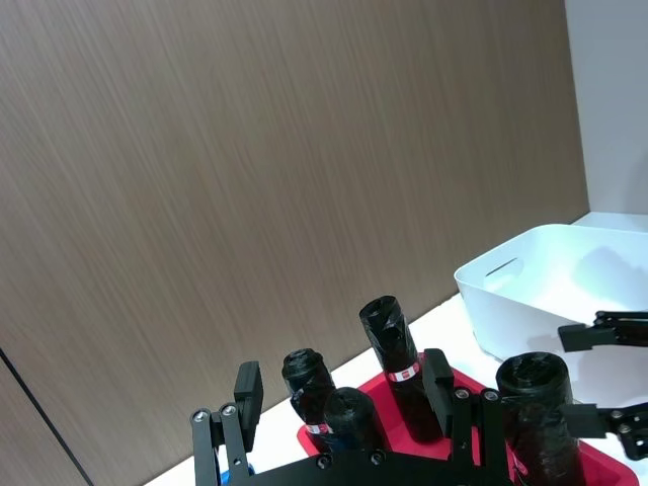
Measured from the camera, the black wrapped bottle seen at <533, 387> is 0.257 m away.
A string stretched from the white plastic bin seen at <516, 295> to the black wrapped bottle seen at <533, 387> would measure 0.360 m.
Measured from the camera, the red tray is 0.291 m away.
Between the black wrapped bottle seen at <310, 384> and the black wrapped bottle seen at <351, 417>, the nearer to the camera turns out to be the black wrapped bottle seen at <351, 417>.
